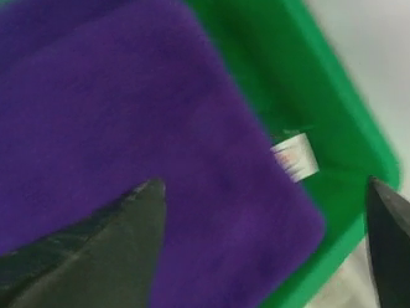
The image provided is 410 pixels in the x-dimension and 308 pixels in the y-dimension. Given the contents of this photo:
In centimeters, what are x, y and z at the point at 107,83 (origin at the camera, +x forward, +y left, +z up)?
(21.5, 4.1, 3.0)

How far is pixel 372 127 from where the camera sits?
0.257 m

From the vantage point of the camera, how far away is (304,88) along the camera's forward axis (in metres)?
0.271

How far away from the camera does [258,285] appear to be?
0.239m

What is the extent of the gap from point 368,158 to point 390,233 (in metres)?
0.166

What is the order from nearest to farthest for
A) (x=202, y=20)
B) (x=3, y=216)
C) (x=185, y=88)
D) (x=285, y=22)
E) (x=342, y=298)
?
(x=3, y=216) < (x=185, y=88) < (x=285, y=22) < (x=202, y=20) < (x=342, y=298)

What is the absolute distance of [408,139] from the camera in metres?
0.252

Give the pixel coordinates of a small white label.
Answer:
[296,157]

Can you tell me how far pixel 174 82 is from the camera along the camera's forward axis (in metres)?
0.226

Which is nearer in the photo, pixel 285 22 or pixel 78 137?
pixel 78 137

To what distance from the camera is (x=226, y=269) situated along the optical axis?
9.28 inches

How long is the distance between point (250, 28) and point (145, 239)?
0.561 ft

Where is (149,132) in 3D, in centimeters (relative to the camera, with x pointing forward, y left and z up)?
(22.2, 2.4, 1.0)

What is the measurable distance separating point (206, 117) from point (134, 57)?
42 mm

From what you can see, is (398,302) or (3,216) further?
(3,216)

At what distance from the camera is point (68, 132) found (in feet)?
0.688

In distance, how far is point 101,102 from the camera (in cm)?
21.4

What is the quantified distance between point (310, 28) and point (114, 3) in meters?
0.095
